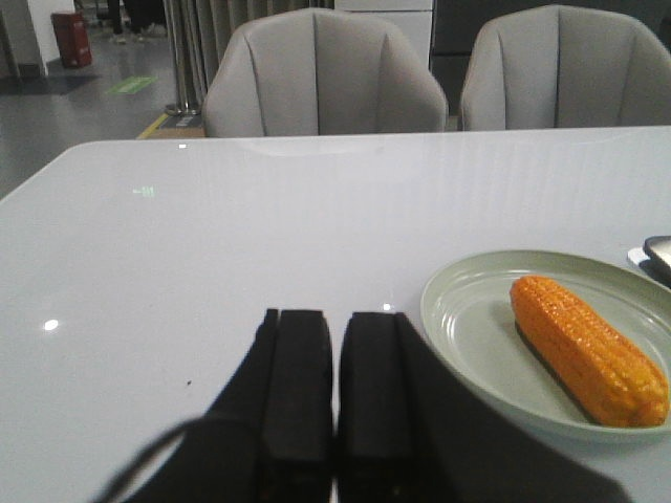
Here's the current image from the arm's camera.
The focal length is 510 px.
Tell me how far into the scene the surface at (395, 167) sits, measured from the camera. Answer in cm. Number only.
71.9
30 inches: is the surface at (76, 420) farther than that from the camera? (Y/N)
N
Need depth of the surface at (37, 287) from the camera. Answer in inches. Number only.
18.1
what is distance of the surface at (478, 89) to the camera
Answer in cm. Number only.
105.0
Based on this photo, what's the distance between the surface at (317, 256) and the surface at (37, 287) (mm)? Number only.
251
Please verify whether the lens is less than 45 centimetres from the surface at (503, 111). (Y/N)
N
